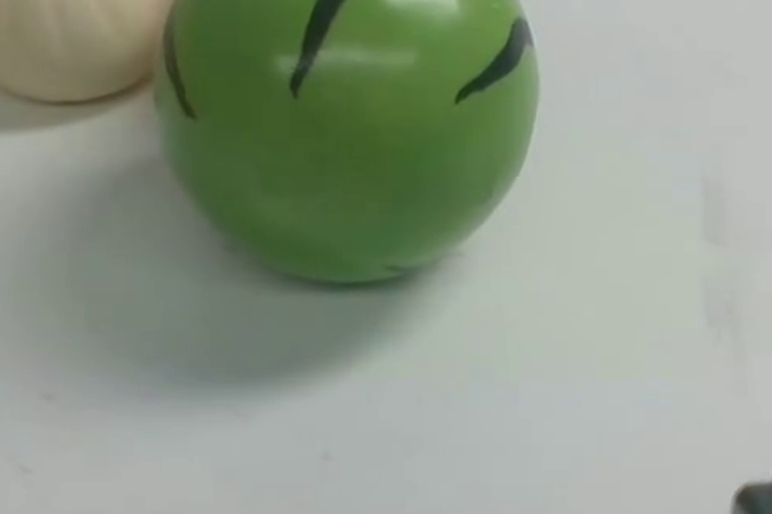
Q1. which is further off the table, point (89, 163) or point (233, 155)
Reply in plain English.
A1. It's point (233, 155).

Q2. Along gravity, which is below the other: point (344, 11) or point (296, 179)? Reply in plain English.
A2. Point (296, 179) is lower.

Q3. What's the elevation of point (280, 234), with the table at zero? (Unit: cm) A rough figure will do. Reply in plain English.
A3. Its height is 3 centimetres.

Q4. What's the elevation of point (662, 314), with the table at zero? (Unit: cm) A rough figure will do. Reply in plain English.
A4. It's 0 centimetres up.

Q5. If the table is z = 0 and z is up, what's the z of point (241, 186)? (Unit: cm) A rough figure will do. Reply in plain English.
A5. Its height is 4 centimetres.

